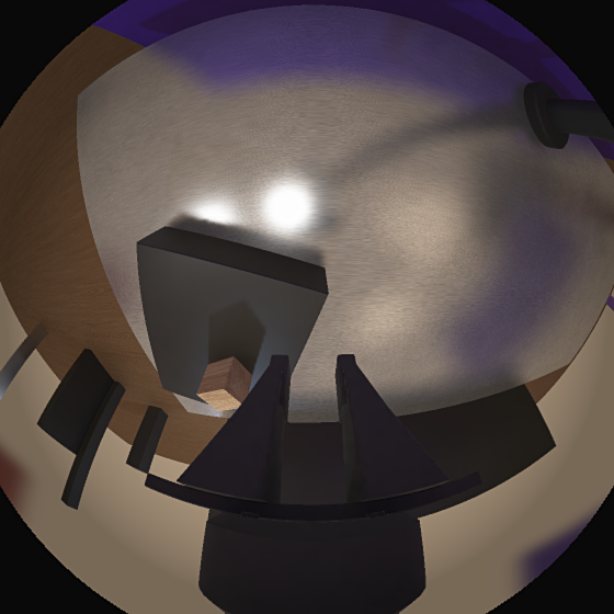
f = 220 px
The camera's distance to the box at pixel <223, 305> comes out to 17.9 cm.
The surface at <122, 179> lies at roughly 14.8 cm from the camera.
The distance from the camera to the surface at <308, 118> is 13.4 cm.
The camera sees the block at pixel <225, 384> at a depth of 18.6 cm.
Going straight from the box at pixel <223, 305> to the surface at <171, 343> covers 9.3 cm.
The depth of the surface at <114, 336> is 120.4 cm.
The camera sees the surface at <249, 271> at a depth of 16.2 cm.
